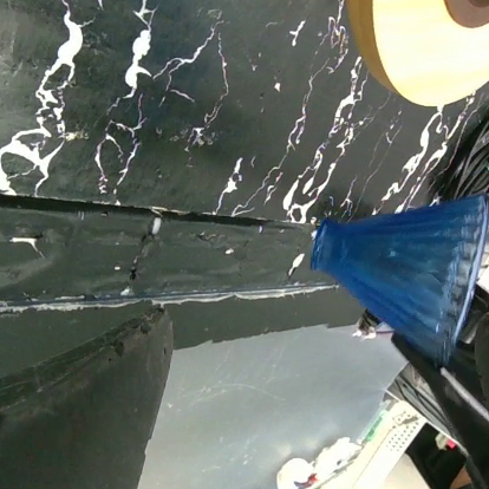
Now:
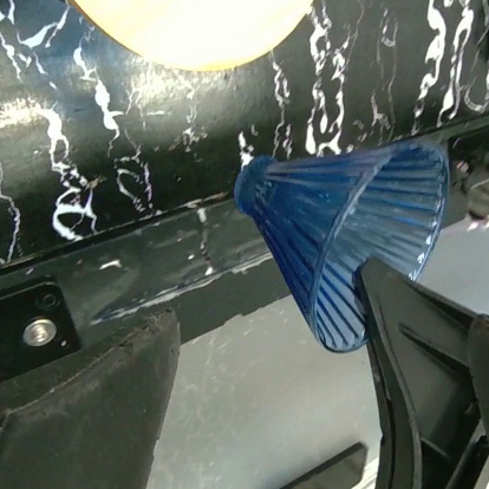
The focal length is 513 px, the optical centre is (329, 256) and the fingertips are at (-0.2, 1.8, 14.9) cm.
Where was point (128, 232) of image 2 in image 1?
[69, 210]
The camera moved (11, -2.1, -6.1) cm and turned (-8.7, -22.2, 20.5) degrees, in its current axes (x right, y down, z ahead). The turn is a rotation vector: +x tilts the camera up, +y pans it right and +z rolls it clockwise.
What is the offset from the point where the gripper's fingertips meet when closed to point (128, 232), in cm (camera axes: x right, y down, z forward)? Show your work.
In image 1: (69, 210)
Lens distortion: small
Without the rotation = (69, 210) rotated by (8.7, 22.2, -20.5) degrees = (269, 193)
Disparity in x = 269 - 128 = 141 px
Pixels from centre = 269 - 329 = -60 px
Depth = (focal length × move right - pixels from centre × move ahead) / disparity = (513 × 11 - (-60) × (-6.1)) / 141 = (5643 - 366) / 141 = 5277 / 141 = 37.4 cm
Right of the camera ≈ -14.8 cm
Down from the camera ≈ -1.8 cm
Offset = (right, down, depth) - fingertips = (-14.8, -1.8, 37.4) - (-0.2, 1.8, 14.9) = (-14.6, -3.6, 22.5) cm
Between the fingers? no
